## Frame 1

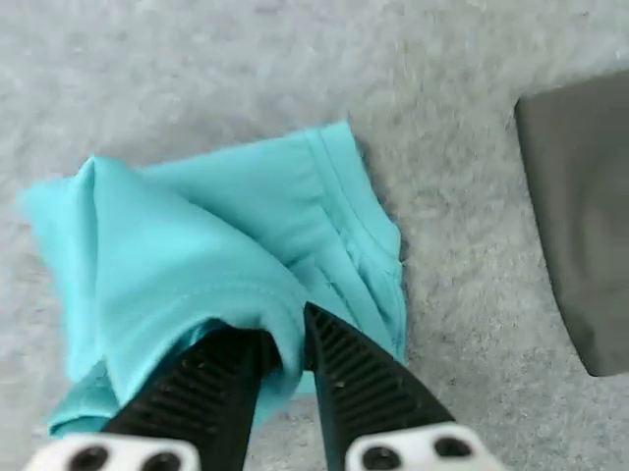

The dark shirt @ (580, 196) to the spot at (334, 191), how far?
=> 12.9 centimeters
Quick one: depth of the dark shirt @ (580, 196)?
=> 23.2 centimeters
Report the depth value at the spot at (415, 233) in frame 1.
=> 23.7 centimeters
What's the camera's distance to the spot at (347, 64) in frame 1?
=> 23.4 centimeters
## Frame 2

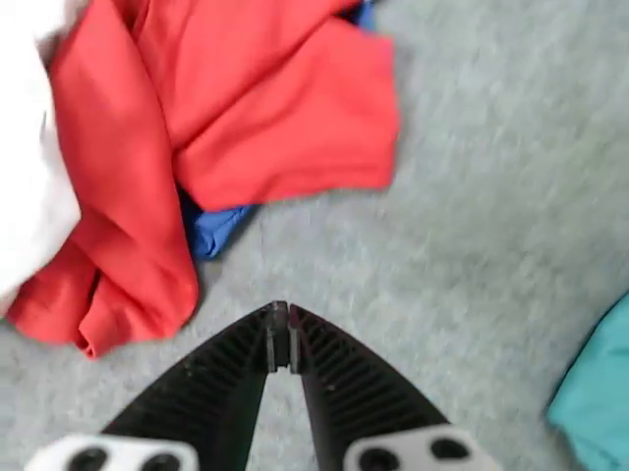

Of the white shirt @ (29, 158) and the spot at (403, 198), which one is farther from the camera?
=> The spot at (403, 198)
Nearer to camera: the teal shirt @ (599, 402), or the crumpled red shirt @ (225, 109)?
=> The crumpled red shirt
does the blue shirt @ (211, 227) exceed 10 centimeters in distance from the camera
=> Yes
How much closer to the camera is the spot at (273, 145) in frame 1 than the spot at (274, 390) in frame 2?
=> 5.3 centimeters
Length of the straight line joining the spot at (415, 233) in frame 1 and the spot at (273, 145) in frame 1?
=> 8.9 centimeters
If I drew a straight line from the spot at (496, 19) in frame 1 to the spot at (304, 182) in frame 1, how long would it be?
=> 14.1 centimeters
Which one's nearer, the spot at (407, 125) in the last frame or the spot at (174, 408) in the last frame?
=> The spot at (174, 408) in the last frame
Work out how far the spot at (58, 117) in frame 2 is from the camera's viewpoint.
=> 18.0 centimeters
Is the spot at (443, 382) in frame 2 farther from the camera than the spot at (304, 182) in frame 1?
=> Yes
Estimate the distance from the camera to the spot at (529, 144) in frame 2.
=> 23.7 centimeters
